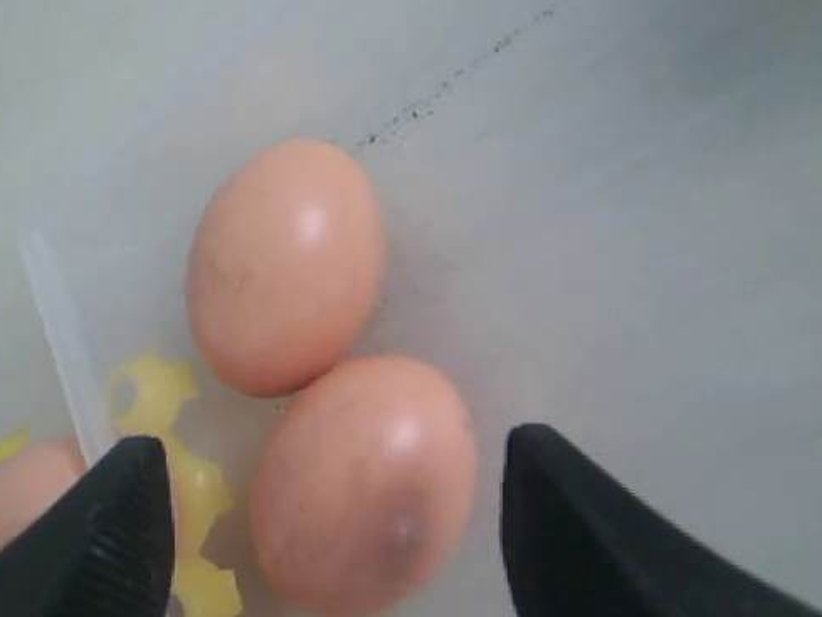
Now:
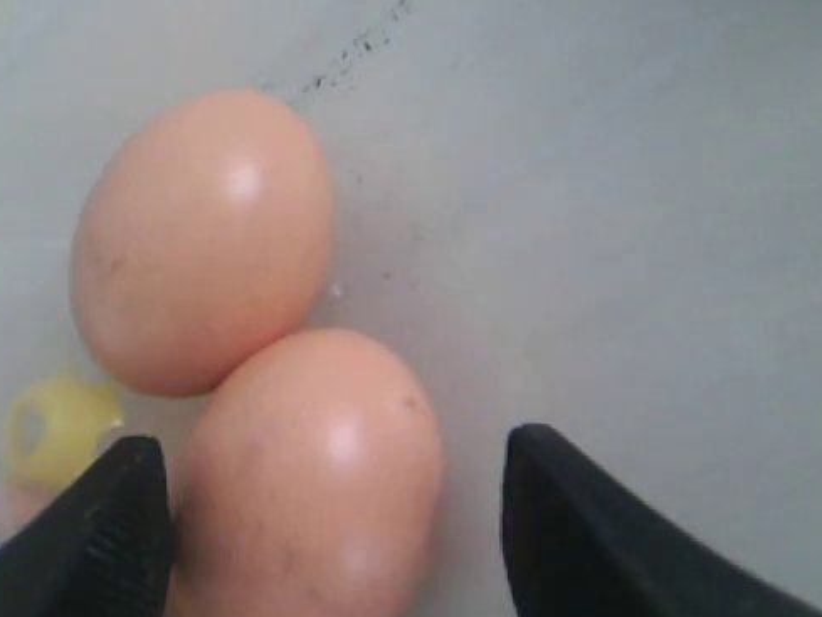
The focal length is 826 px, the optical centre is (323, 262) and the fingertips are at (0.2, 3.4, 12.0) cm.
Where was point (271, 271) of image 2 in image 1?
[340, 293]
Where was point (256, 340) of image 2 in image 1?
[329, 351]
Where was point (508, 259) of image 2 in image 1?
[518, 286]
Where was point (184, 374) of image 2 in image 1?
[273, 377]
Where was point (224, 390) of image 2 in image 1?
[306, 395]
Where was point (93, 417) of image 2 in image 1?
[173, 393]
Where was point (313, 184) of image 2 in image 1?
[371, 219]
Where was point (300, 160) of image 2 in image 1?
[362, 200]
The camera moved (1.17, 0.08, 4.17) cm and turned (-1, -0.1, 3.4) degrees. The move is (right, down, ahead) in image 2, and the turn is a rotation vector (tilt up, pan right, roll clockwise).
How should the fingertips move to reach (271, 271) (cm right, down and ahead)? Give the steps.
Match in image 1: (340, 293)
Lens distortion: small
Corrected for the turn = (340, 293) rotated by (1, 0.1, -3.4) degrees = (343, 277)
Disparity in x = 343 - 271 = 72 px
Pixels from centre = 343 - 323 = 20 px
Depth = (focal length × move right - pixels from centre × move ahead) / disparity = (826 × 1.17 - 20 × 4.17) / 72 = (966.42 - 83.4) / 72 = 883.02 / 72 = 12.3 cm
Right of the camera = (x - centre x) × depth / focal length = (271 - 323) × 12.3 / 826 = -0.8 cm
Down from the camera = (y - centre y) × depth / focal length = (271 - 262) × 12.3 / 826 = 0.1 cm
Offset = (right, down, depth) - fingertips = (-0.8, 0.1, 12.3) - (0.2, 3.4, 12.0) = (-1.0, -3.3, 0.3) cm
Would the fingertips close on that exact spot? no
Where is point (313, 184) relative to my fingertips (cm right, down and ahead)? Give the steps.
Match in image 1: (371, 219)
Lens distortion: small
Corrected for the turn = (371, 219) rotated by (1, 0.1, -3.4) degrees = (369, 202)
Disparity in x = 369 - 313 = 56 px
Pixels from centre = 369 - 323 = 46 px
Depth = (focal length × move right - pixels from centre × move ahead) / disparity = (826 × 1.17 - 46 × 4.17) / 56 = (966.42 - 191.82) / 56 = 774.6 / 56 = 13.8 cm
Right of the camera = (x - centre x) × depth / focal length = (313 - 323) × 13.8 / 826 = -0.2 cm
Down from the camera = (y - centre y) × depth / focal length = (184 - 262) × 13.8 / 826 = -1.3 cm
Offset = (right, down, depth) - fingertips = (-0.2, -1.3, 13.8) - (0.2, 3.4, 12.0) = (-0.4, -4.7, 1.8) cm
Would the fingertips close on that exact spot? no
